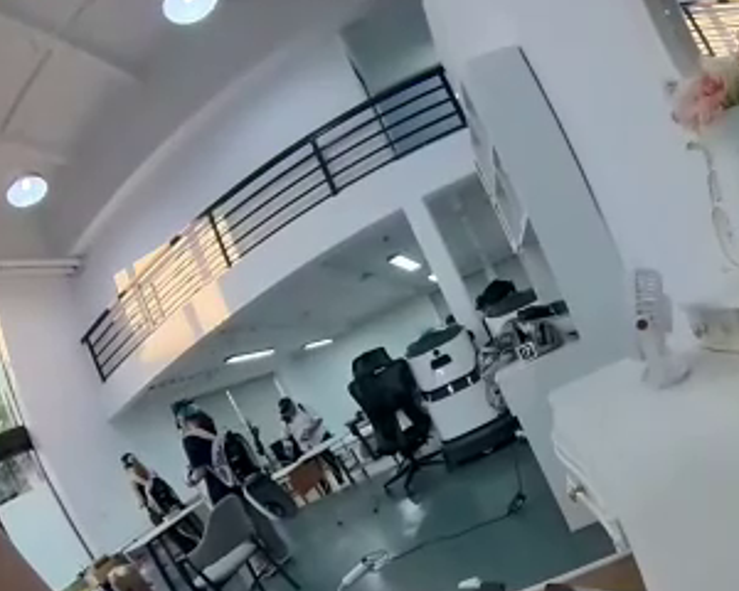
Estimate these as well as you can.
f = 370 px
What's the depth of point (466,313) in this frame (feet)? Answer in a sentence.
Seen from the camera, point (466,313) lies at a depth of 11.3 ft.
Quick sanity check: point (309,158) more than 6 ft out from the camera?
Yes
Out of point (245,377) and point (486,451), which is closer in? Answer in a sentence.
For point (245,377) versus point (486,451), closer to the camera is point (486,451).
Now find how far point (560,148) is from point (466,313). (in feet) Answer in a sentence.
The distance from point (466,313) to point (560,148) is 7.6 ft.
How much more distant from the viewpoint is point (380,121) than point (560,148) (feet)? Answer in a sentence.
Point (380,121) sits deeper in the scene than point (560,148), by 8.9 ft.
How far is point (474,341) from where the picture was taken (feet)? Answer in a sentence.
The photo places point (474,341) at a depth of 9.8 ft.
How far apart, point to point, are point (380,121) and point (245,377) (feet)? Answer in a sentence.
In the real scene, point (380,121) and point (245,377) are separated by 12.0 ft, point to point.
